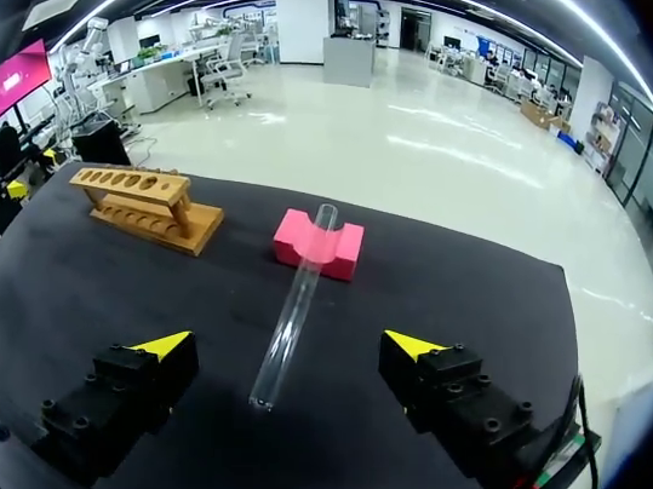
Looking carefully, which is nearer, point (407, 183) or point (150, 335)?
point (150, 335)

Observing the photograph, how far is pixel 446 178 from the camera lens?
1.820m

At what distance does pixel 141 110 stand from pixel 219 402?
4.092 meters

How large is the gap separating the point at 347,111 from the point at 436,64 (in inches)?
169.94

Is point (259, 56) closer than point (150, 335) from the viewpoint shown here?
No

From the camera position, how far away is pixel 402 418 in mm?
168

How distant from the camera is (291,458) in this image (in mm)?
143

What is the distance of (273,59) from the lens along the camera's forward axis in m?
3.982

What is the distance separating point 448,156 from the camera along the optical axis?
6.721 feet

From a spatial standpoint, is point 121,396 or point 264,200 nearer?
point 121,396

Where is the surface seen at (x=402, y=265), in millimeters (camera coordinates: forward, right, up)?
(269, 83, -23)

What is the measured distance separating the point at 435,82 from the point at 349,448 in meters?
5.273

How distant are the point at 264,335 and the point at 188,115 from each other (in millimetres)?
3121

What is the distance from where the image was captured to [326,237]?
0.252 metres

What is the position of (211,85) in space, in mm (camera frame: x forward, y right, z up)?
(2619, -1431, 2102)

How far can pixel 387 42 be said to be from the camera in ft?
15.055

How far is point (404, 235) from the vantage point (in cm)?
29.8

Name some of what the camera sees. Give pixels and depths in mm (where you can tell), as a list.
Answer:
- pink notched block (316, 246): 247 mm
- clear glass test tube (293, 315)
